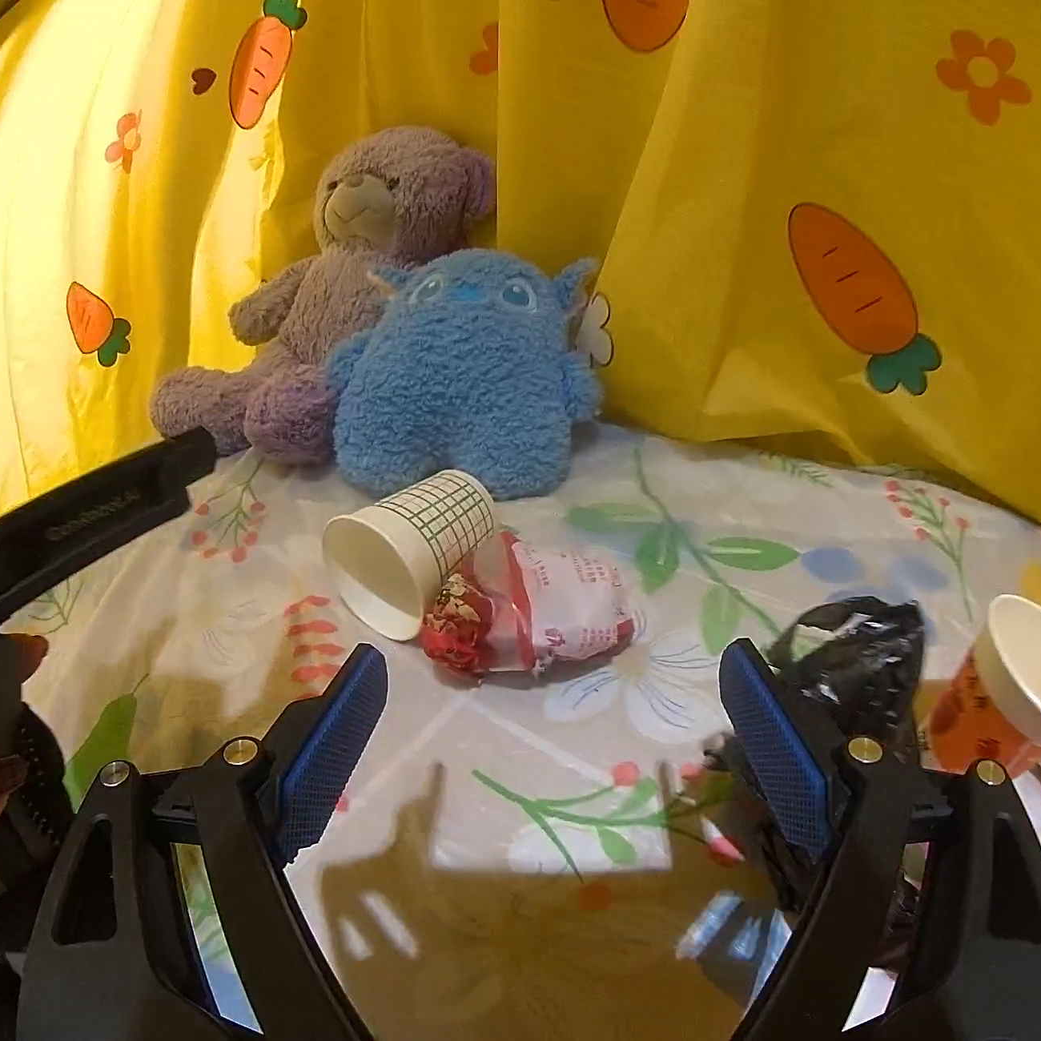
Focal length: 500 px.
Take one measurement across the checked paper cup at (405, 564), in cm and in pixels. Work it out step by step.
Physical span: about 8.7 cm
Endpoints: (339, 593), (494, 526)
Span in the image = sqrt((494 - 339)^2 + (593 - 526)^2) = 169 px
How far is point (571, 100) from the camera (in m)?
0.264
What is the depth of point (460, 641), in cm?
19.6
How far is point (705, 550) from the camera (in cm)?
28.0
